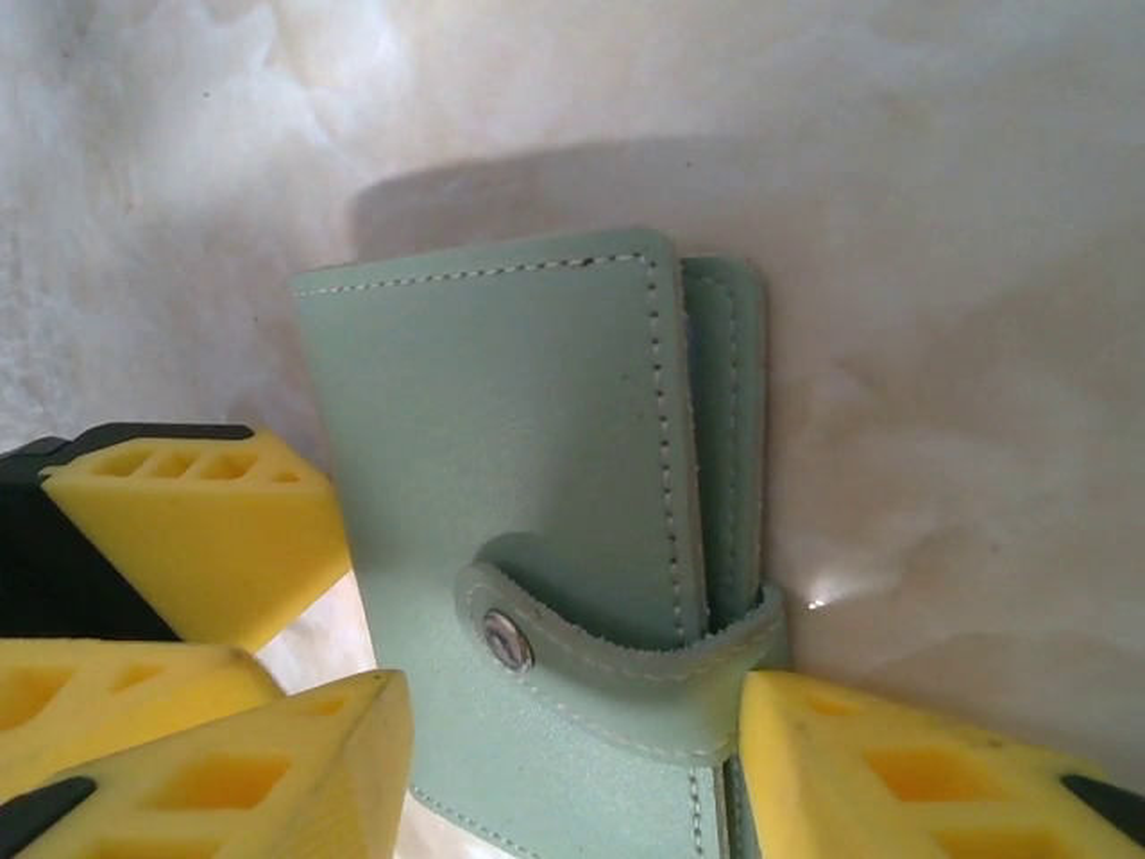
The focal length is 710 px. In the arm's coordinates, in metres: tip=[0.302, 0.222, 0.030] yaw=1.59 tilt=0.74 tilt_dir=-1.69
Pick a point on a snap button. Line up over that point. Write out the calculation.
Snap button: at (503, 634)
Going straight down, the gripper lands at: (577, 703)
Offset right in the picture ≈ -0.013 m
Offset up in the picture ≈ 0.005 m
Picture right, in the arm's axes = (cos(yaw), sin(yaw)) = (cos(1.59), sin(1.59)) = (-0.019, 1.000)
Picture up, in the arm's axes = (-sin(yaw), cos(yaw)) = (-1.000, -0.019)
Move = offset right × picture right + offset up × picture up = -0.013 × (-0.019, 1.000) + 0.005 × (-1.000, -0.019) = (-0.005, -0.013) m
Target = tip + move = (0.302, 0.222) + (-0.005, -0.013) = (0.297, 0.209) m
Length of the move = √((-0.005)² + (-0.013)²) = 0.014 m
Lined up before moving (within 0.02 m)? 0.014 < 0.02, so yes
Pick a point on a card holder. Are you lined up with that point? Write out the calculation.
Card holder: at (542, 403)
Going straight down, the gripper lands at: (577, 703)
Offset right in the picture ≈ -0.009 m
Offset up in the picture ≈ 0.039 m
Picture right, in the arm's axes = (cos(yaw), sin(yaw)) = (cos(1.59), sin(1.59)) = (-0.019, 1.000)
Picture up, in the arm's axes = (-sin(yaw), cos(yaw)) = (-1.000, -0.019)
Move = offset right × picture right + offset up × picture up = -0.009 × (-0.019, 1.000) + 0.039 × (-1.000, -0.019) = (-0.039, -0.010) m
Target = tip + move = (0.302, 0.222) + (-0.039, -0.010) = (0.263, 0.212) m
Length of the move = √((-0.039)² + (-0.010)²) = 0.040 m
Lined up (within 0.02 m)? 0.040 ≥ 0.02, so no
